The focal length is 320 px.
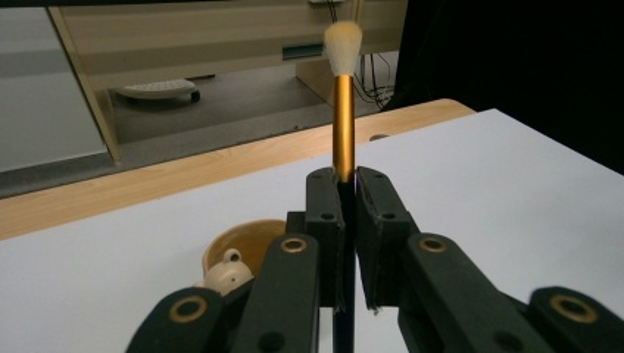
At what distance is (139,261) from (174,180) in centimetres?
14.5

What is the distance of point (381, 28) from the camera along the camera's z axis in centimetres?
162.1

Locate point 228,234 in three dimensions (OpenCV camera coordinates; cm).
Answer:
(-6.2, 4.3, 23.8)

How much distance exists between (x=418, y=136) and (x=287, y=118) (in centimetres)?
129.5

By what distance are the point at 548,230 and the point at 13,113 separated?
1.506 metres

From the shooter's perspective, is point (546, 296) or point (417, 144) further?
point (417, 144)

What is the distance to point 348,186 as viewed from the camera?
0.306 feet

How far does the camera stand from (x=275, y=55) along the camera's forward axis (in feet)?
4.783

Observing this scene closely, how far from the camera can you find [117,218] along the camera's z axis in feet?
1.114

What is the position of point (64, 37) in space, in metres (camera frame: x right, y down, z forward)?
(-0.819, -0.460, 1.044)

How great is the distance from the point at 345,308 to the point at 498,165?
1.497 ft

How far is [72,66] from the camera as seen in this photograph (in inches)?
43.13

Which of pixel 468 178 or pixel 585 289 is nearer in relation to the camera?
pixel 585 289

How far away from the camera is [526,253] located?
0.337 m

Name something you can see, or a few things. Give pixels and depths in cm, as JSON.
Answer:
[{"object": "cup", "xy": [246, 246], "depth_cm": 24.4}]

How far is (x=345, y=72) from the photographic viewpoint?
9.3 cm

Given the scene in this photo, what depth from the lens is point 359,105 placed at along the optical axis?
6.442 ft

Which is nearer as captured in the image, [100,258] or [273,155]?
[100,258]
